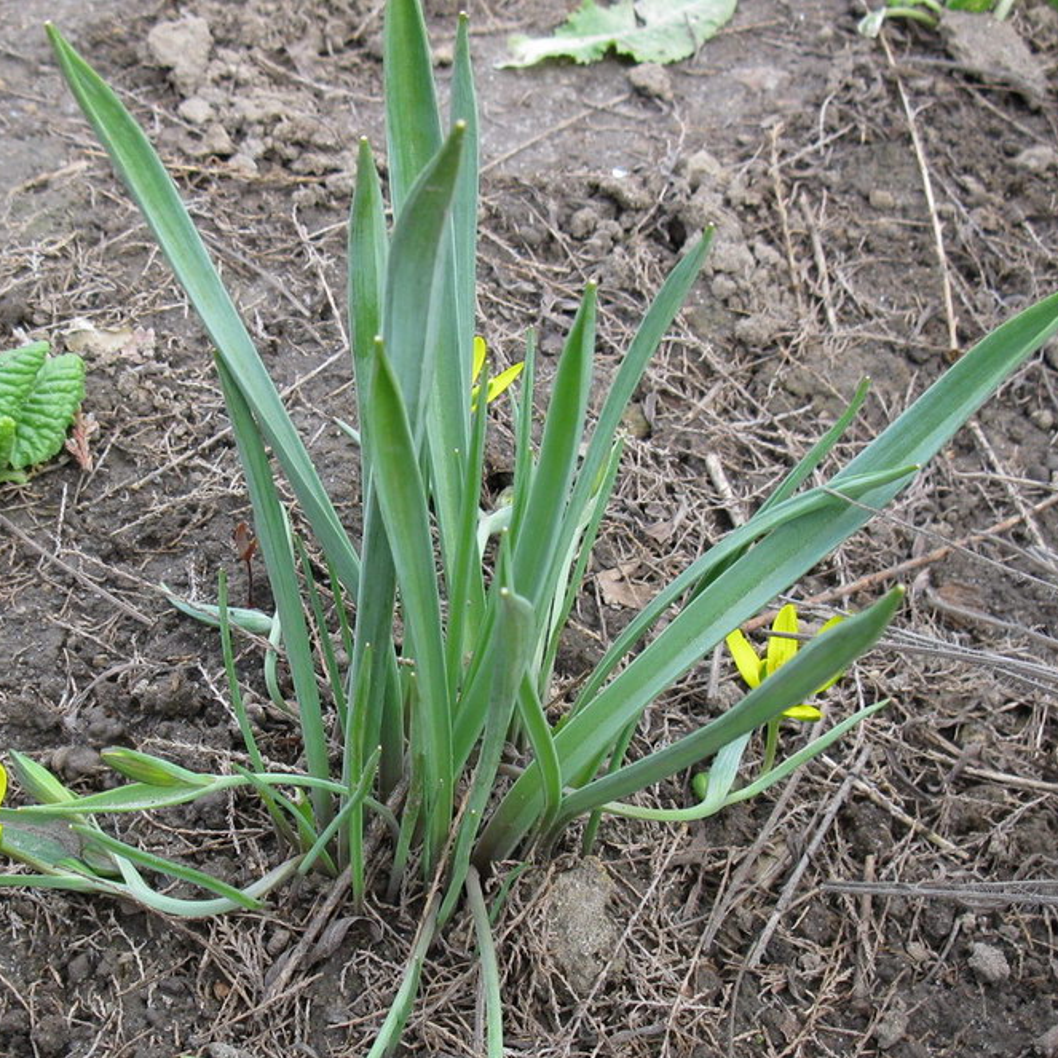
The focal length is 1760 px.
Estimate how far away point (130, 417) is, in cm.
36.1
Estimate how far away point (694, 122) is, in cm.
43.9
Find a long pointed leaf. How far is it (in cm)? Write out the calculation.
Pixel: (206, 297)
Edges: (53, 29), (355, 589)
Apparent span = sqrt((355 - 53)**2 + (589 - 29)**2) = 636 px
Actual span ~ 9.0 cm
Distance from the camera = focal length * actual span / apparent span = 1760 * 9.0 / 636 = 24.9 cm
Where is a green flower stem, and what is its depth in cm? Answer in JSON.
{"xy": [487, 990], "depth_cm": 26.8}
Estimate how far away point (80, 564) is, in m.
0.34
